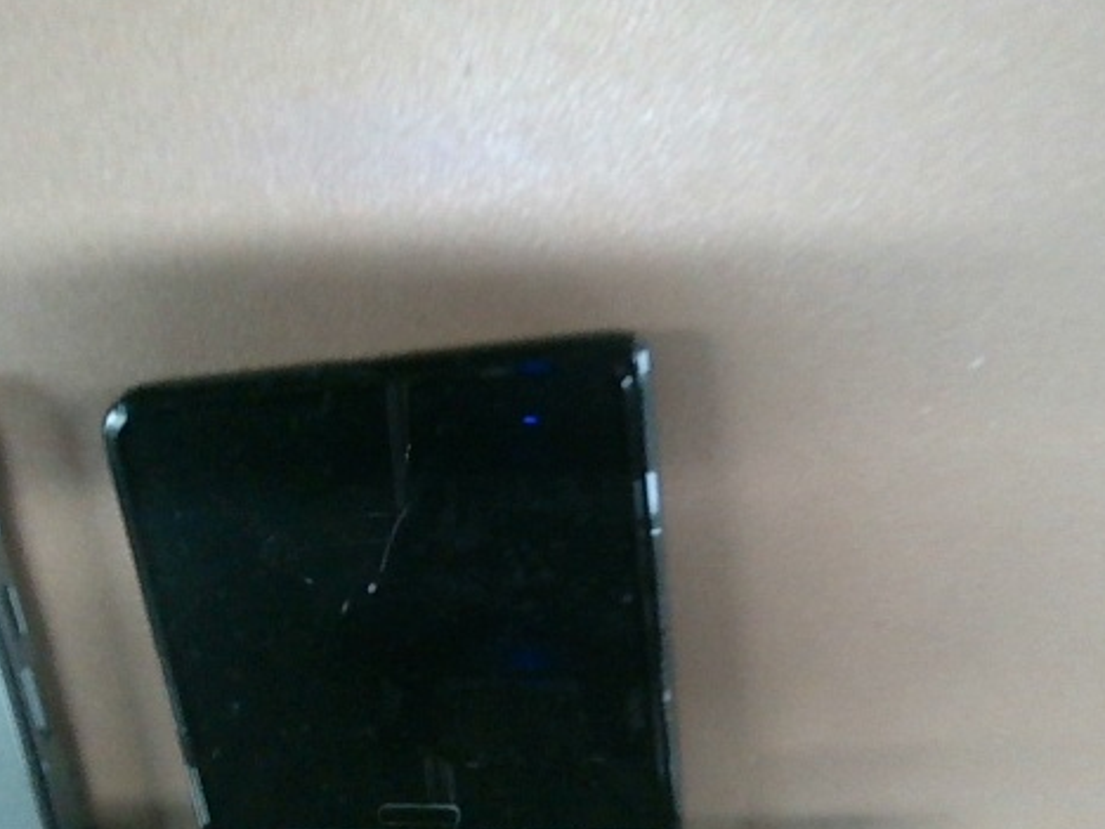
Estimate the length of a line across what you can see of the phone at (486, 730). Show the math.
Real span ≈ 7.0 cm
Edges: (182, 752), (670, 717)
Span in the image = √((670 − 182)² + (752 − 717)²) = 489 px
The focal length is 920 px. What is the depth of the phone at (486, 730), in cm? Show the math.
Distance from the camera = focal length × real span / span in the image = 920 × 7.0 / 489 = 13.2 cm
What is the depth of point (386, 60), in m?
0.114
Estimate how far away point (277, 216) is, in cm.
11.9
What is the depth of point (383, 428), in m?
0.115
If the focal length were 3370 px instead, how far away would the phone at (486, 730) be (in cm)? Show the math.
Distance from the camera = focal length × real span / span in the image = 3370 × 7.0 / 489 = 48.2 cm
